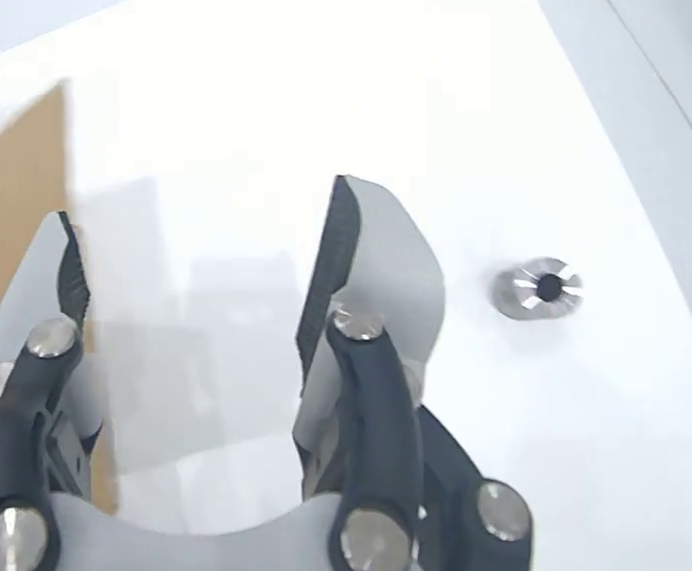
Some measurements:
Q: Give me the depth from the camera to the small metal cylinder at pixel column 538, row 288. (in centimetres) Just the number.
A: 34.4
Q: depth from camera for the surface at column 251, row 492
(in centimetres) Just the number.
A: 38.2
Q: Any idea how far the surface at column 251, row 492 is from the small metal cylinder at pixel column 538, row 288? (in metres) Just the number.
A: 0.242
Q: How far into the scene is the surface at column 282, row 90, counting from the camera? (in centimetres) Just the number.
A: 39.8
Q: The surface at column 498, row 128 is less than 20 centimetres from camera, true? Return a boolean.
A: False
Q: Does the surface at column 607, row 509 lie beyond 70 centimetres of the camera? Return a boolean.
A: False
